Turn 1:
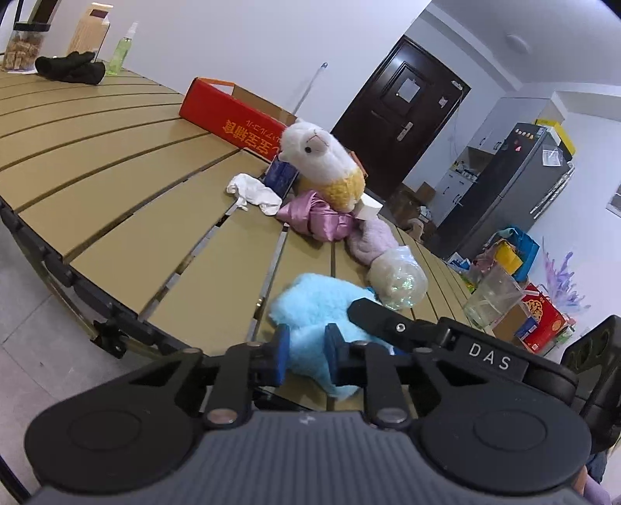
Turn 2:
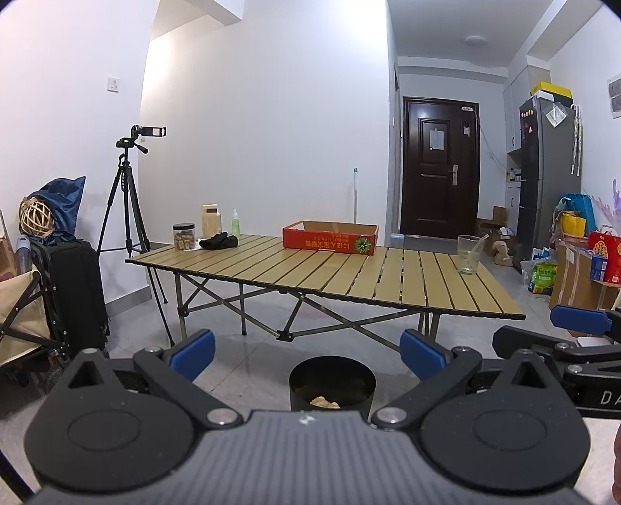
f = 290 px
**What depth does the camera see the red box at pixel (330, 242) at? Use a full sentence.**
The red box at pixel (330, 242) sits 101.4 cm from the camera.

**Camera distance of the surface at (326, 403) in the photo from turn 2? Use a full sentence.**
Along the camera's viewing axis, the surface at (326, 403) in the photo from turn 2 is 78.8 cm out.

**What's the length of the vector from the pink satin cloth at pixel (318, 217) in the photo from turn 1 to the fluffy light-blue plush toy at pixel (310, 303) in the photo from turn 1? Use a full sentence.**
The real-world distance between the pink satin cloth at pixel (318, 217) in the photo from turn 1 and the fluffy light-blue plush toy at pixel (310, 303) in the photo from turn 1 is approximately 13.7 cm.

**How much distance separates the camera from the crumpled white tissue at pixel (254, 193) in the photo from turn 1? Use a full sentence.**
From where the picture was taken, the crumpled white tissue at pixel (254, 193) in the photo from turn 1 is about 31.1 cm away.

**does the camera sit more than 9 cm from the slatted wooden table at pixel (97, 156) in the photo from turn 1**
yes

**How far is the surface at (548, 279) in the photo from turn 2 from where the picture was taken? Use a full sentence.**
The range from the camera to the surface at (548, 279) in the photo from turn 2 is 182.7 cm.

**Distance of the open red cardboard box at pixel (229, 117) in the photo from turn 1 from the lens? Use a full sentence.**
From the lens, the open red cardboard box at pixel (229, 117) in the photo from turn 1 is about 41.4 cm away.

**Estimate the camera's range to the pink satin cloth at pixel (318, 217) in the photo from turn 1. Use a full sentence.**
Measured from the camera, the pink satin cloth at pixel (318, 217) in the photo from turn 1 is 29.7 cm away.

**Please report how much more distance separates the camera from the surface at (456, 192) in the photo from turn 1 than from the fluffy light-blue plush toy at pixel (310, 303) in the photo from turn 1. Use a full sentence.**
The front-to-back separation from the fluffy light-blue plush toy at pixel (310, 303) in the photo from turn 1 back to the surface at (456, 192) in the photo from turn 1 is 309.3 cm.

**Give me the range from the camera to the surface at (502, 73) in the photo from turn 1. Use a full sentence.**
The z-distance from the camera to the surface at (502, 73) in the photo from turn 1 is 269.9 cm.

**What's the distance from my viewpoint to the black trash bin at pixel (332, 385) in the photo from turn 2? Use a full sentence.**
The black trash bin at pixel (332, 385) in the photo from turn 2 has a depth from the camera of 80.0 cm.

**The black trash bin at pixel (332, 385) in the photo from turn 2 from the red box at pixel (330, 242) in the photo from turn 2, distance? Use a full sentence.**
The red box at pixel (330, 242) in the photo from turn 2 lies at a distance from the black trash bin at pixel (332, 385) in the photo from turn 2 of about 48.4 cm.

